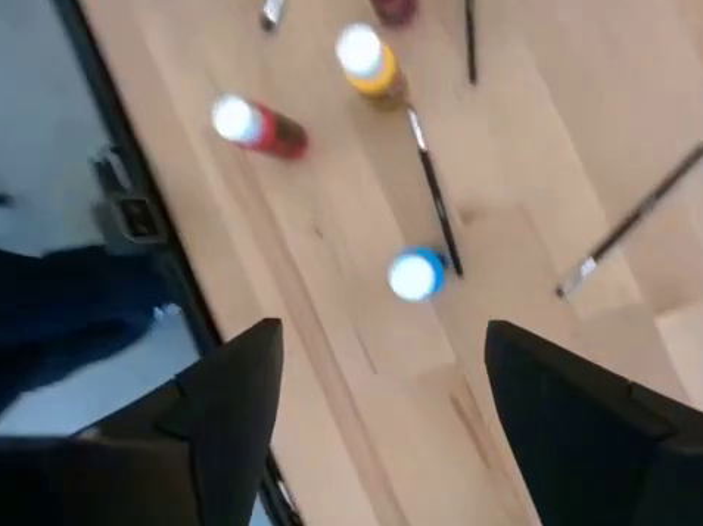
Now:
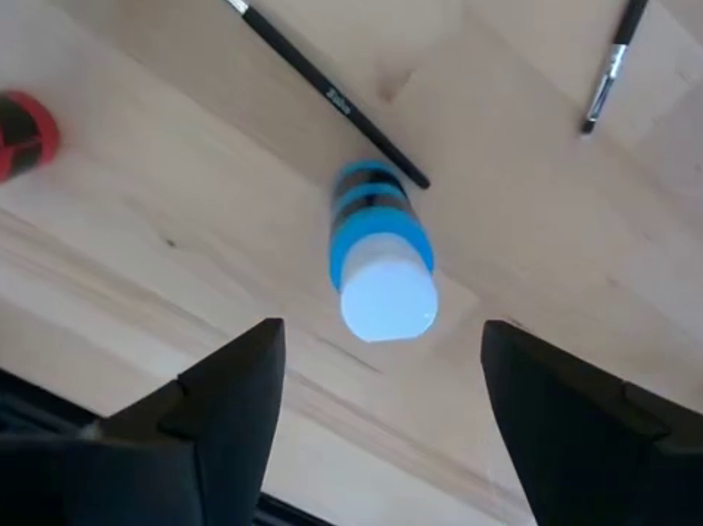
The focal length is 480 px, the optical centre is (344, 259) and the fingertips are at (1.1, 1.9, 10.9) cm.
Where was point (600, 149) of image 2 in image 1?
[564, 312]
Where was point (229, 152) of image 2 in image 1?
[374, 205]
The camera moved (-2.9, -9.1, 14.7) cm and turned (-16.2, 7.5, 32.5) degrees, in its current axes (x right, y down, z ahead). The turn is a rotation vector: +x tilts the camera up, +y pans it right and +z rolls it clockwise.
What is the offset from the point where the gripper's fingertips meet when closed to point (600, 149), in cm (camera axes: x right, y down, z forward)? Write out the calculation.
Match in image 1: (564, 312)
Lens distortion: small
Corrected for the turn = (564, 312) rotated by (16.2, -7.5, -32.5) degrees = (459, 74)
Disparity in x = 459 − 600 = -141 px
Pixels from centre = 459 − 344 = 115 px
Depth = (focal length × move right − pixels from centre × move ahead) / disparity = (480 × (-2.9) − 115 × 14.7) / (-141) = (-1392 − 1690.5) / (-141) = -3082.5 / (-141) = 21.9 cm
Right of the camera ≈ 11.9 cm
Down from the camera ≈ -5.0 cm
From the fingertips = (right, down, depth) − fingertips = (11.9, -5.0, 21.9) − (1.1, 1.9, 10.9) = (10.8, -6.9, 11.0) cm
Would the fingertips close on that exact spot? no
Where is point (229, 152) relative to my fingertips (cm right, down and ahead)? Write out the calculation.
Match in image 1: (374, 205)
Lens distortion: small
Corrected for the turn = (374, 205) rotated by (16.2, -7.5, -32.5) degrees = (238, 76)
Disparity in y = 76 − 152 = -76 px
Pixels from centre = 76 − 259 = -183 px
Depth = (focal length × move down − pixels from centre × move ahead) / disparity = (480 × (-9.1) − (-183) × 14.7) / (-76) = (-4368 − (-2690.1)) / (-76) = -1677.9 / (-76) = 22.1 cm
Right of the camera = (x − centre x) × depth / focal length = (229 − 344) × 22.1 / 480 = -5.3 cm
Down from the camera = (y − centre y) × depth / focal length = (152 − 259) × 22.1 / 480 = -4.9 cm
From the fingertips = (right, down, depth) − fingertips = (-5.3, -4.9, 22.1) − (1.1, 1.9, 10.9) = (-6.4, -6.8, 11.2) cm
Would the fingertips close on that exact spot? no
